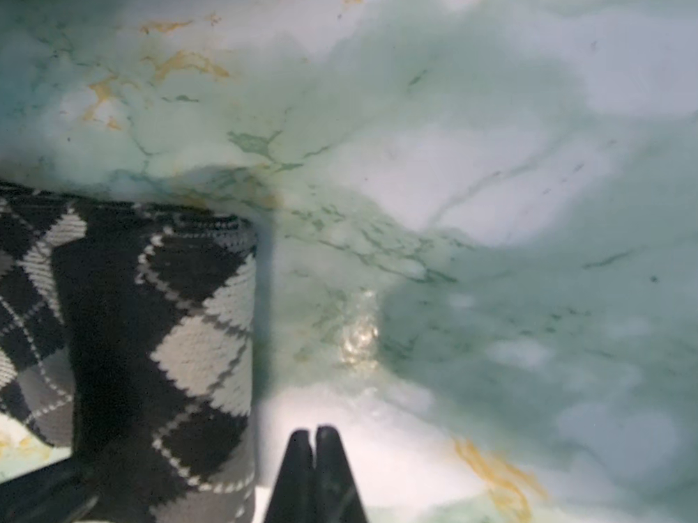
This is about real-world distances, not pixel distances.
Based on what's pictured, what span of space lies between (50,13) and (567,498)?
0.186 meters

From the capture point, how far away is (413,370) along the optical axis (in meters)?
0.120

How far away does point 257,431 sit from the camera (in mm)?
142

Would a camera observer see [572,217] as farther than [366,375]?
No

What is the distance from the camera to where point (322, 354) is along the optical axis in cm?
12.8

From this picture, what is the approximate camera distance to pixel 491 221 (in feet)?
0.342

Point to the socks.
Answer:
(36, 315)

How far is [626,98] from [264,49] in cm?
7.9

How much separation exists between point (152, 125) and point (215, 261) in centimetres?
5.0

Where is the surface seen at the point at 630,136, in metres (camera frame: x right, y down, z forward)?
(0.053, -0.023, 0.092)

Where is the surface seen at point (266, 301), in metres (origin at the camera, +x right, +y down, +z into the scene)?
(-0.023, 0.009, 0.129)

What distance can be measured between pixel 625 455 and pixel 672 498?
0.42 inches

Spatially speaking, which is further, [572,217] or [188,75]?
[188,75]

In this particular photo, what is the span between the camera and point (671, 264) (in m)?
0.096

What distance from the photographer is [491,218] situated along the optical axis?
0.104m

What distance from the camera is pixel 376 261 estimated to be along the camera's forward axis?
11.6cm

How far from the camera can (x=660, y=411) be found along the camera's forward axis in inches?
4.10

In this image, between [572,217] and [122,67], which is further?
[122,67]
